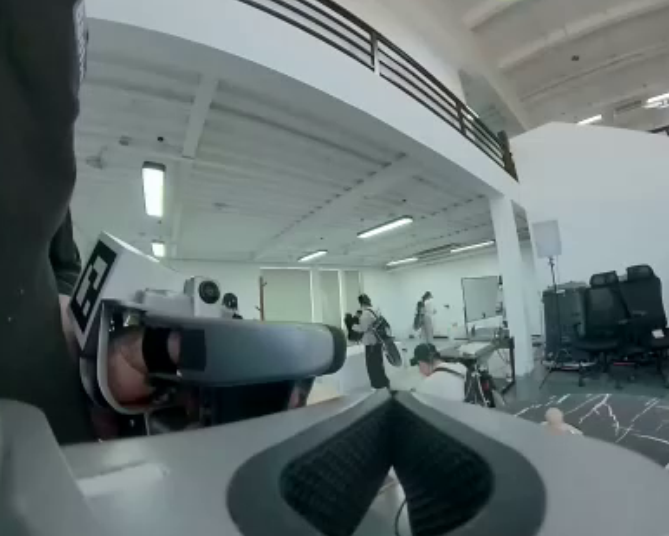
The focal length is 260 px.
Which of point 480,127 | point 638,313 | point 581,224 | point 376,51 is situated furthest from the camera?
point 480,127

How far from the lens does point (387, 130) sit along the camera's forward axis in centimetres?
196.0

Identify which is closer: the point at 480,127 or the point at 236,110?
the point at 236,110

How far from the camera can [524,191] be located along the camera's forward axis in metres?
3.339

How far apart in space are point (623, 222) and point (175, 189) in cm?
573.5

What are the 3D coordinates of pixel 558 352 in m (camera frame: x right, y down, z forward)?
(2.438, 0.997, 2.156)

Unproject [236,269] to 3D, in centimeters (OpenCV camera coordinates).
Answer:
(-228.8, 4.4, 620.1)

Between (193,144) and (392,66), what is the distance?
2.277m

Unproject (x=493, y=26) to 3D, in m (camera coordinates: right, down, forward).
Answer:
(2.720, -4.708, 3.286)

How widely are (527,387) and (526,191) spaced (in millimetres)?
2990

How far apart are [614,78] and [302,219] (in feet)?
25.809

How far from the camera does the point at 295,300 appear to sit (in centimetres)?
622.1

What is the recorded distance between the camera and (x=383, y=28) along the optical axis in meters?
2.508

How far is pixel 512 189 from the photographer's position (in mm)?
3154

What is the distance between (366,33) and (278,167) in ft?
5.859

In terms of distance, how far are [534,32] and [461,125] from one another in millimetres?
3437

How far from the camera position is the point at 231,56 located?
1.247m

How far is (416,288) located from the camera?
5664mm

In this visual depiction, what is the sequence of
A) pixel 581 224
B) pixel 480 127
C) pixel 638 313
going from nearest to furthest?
pixel 638 313 → pixel 581 224 → pixel 480 127

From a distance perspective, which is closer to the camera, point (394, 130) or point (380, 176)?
point (394, 130)

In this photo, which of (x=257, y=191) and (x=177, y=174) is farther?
(x=257, y=191)

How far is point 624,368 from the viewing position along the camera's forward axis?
157.5cm

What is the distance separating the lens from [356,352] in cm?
435.3
